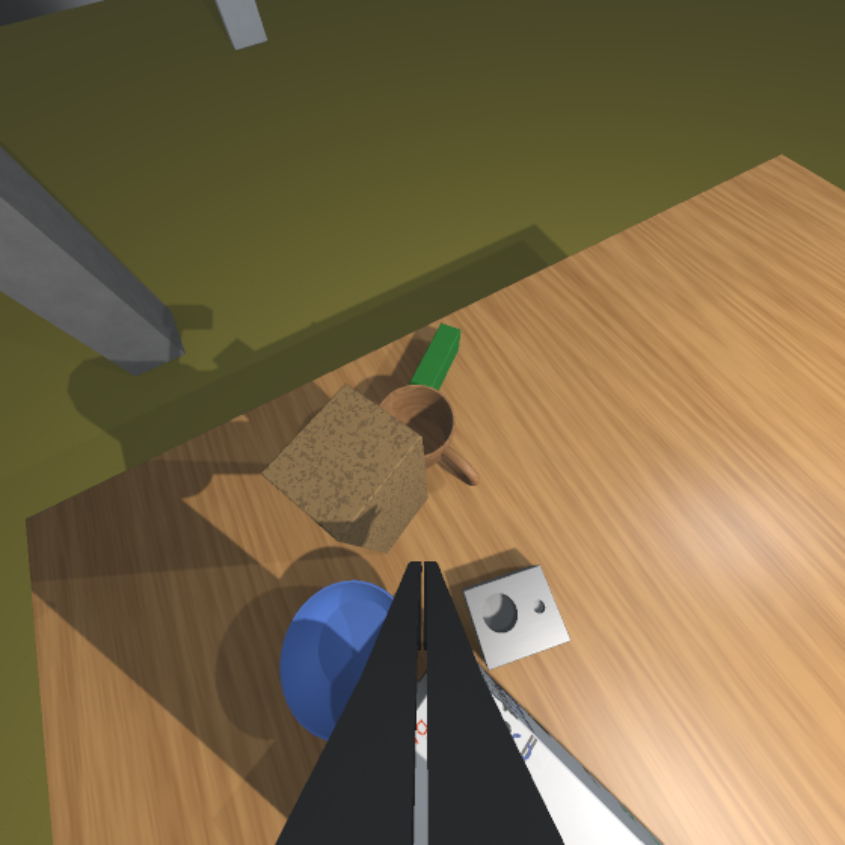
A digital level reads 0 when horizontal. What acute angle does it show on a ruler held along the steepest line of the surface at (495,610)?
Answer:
About 0 degrees
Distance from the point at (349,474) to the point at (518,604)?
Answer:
About 20.0 centimetres
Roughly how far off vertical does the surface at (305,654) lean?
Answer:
About 31 degrees
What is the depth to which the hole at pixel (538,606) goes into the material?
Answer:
About 0.5 centimetres
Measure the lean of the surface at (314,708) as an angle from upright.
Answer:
About 20 degrees
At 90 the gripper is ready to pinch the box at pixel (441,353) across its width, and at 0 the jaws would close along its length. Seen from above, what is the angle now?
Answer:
About 65 degrees
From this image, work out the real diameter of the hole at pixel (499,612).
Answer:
About 2.9 centimetres
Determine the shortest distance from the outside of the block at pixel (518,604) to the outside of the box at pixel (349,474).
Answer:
About 7.3 centimetres
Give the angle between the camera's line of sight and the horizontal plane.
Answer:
About 67 degrees
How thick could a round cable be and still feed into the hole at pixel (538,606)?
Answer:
About 1.0 centimetres
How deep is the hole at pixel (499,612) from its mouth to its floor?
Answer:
About 1.6 centimetres
